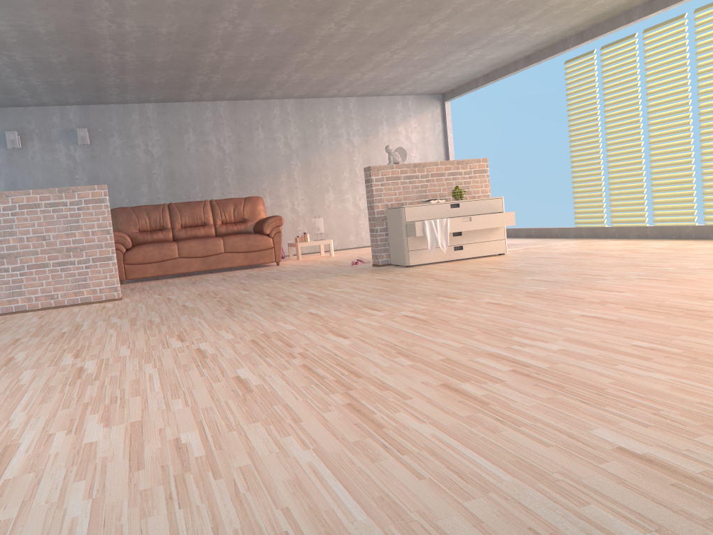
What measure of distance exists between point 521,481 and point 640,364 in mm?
974

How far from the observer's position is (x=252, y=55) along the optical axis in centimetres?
708

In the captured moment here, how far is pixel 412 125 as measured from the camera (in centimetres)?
1060

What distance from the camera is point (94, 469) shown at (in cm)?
160

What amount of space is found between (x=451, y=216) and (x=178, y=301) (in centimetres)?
280

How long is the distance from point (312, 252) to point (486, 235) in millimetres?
4176

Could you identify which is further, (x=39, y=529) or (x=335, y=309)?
(x=335, y=309)

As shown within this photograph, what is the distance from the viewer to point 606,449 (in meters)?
1.42

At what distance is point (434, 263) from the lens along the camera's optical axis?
632 cm

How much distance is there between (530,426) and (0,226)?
520cm

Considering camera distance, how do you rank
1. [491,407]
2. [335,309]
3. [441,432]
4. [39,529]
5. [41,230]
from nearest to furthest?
[39,529] → [441,432] → [491,407] → [335,309] → [41,230]

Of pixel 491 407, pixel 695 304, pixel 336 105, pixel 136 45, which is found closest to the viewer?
pixel 491 407

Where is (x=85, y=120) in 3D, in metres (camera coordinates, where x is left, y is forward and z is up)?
(3.85, 8.88, 2.09)

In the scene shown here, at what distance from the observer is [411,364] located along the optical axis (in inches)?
93.1

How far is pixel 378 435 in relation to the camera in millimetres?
1650

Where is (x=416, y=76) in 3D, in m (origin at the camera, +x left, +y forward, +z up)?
(-0.87, 9.07, 2.77)

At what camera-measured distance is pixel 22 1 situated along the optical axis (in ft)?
16.0

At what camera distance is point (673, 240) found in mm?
6332

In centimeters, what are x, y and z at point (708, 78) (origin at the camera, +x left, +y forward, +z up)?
(-335, 594, 180)

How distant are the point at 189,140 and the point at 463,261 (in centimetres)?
510

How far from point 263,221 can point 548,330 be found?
5.94m

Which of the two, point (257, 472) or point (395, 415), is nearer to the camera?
point (257, 472)

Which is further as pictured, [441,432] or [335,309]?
[335,309]
